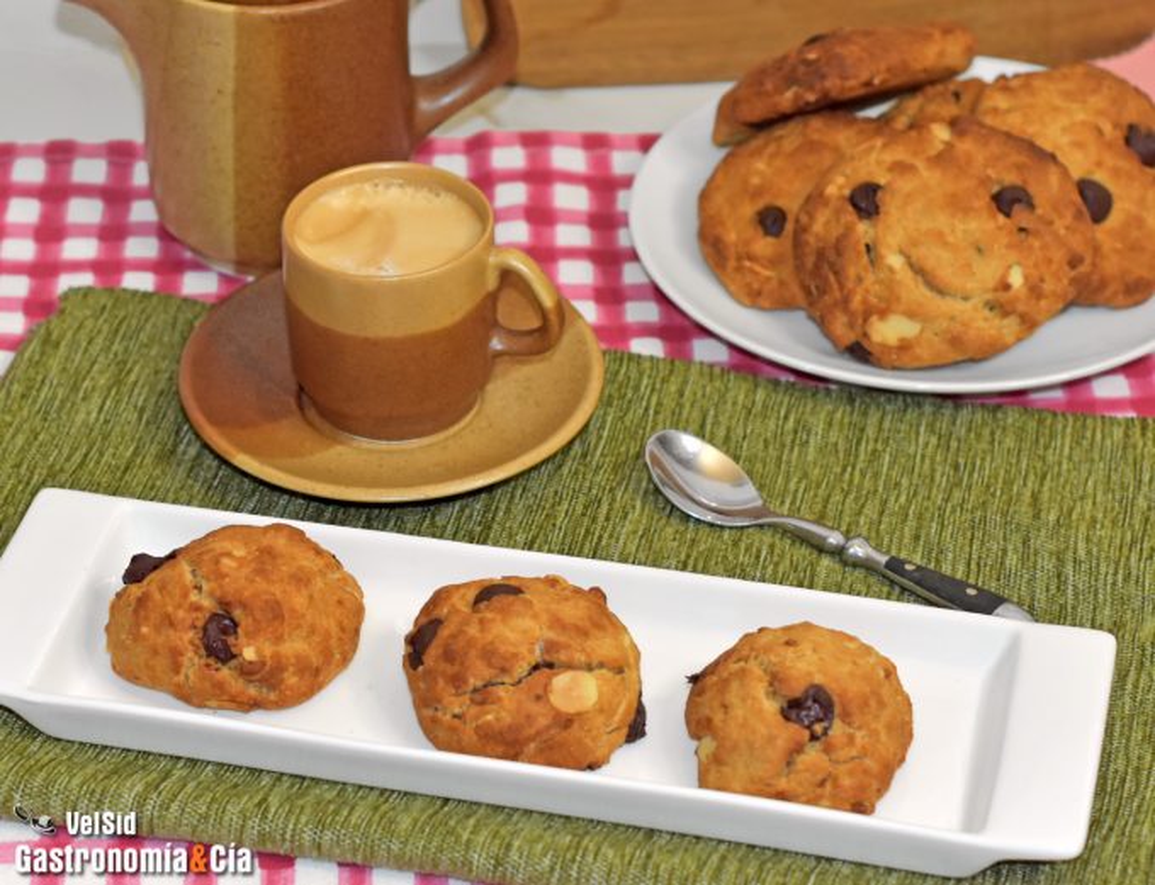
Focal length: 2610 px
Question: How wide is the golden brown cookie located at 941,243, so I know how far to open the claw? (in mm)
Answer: 90

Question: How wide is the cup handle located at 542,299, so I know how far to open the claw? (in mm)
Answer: 22

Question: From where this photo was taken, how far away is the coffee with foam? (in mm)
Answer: 779

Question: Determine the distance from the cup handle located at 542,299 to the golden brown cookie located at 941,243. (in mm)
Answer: 125

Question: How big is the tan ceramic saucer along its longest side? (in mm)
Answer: 122

